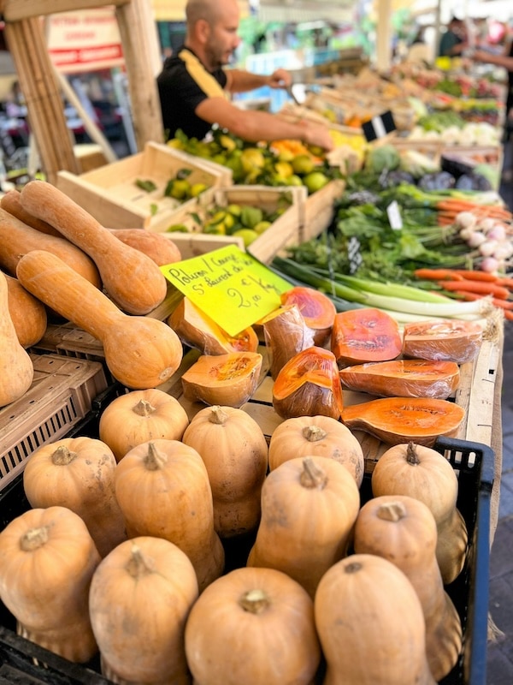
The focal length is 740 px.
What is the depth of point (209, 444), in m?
0.95
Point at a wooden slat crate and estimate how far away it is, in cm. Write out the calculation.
Position in the image: (128, 197)
Endpoints: (72, 199), (229, 169)
Size in pixels = sqrt((229 - 72)**2 + (199 - 169)**2) = 160 px
True size ~ 38.6 cm
Depth = focal length * true size / size in pixels = 740 * 38.6 / 160 = 178.5 cm
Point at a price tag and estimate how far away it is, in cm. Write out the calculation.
Position in the image: (227, 286)
Endpoints: (161, 267), (279, 301)
Size in pixels = sqrt((279 - 161)**2 + (301 - 267)**2) = 123 px
True size ~ 20.8 cm
Depth = focal length * true size / size in pixels = 740 * 20.8 / 123 = 125.1 cm
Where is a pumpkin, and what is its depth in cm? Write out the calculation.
Position in the image: (418, 563)
Endpoints: (382, 497), (456, 663)
Size in pixels = sqrt((456 - 382)**2 + (663 - 497)**2) = 182 px
True size ~ 20.6 cm
Depth = focal length * true size / size in pixels = 740 * 20.6 / 182 = 83.8 cm
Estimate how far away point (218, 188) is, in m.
1.80
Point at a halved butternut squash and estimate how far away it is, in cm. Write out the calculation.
Position in the image: (405, 419)
Endpoints: (342, 418), (462, 420)
Size in pixels = sqrt((462 - 342)**2 + (420 - 418)**2) = 120 px
True size ~ 17.3 cm
Depth = focal length * true size / size in pixels = 740 * 17.3 / 120 = 106.7 cm
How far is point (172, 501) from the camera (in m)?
0.87
